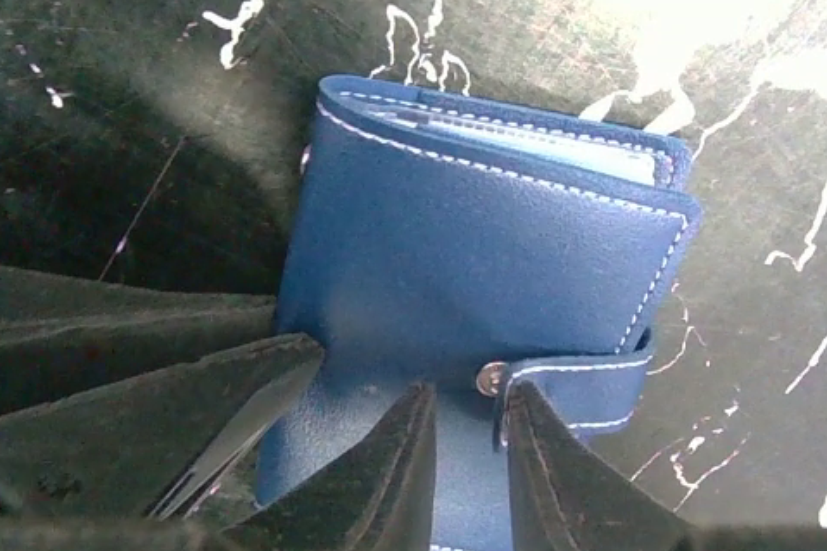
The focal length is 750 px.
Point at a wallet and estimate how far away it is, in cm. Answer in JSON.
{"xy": [496, 216], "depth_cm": 14.2}
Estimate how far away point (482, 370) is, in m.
0.163
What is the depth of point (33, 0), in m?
0.126
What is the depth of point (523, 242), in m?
0.146
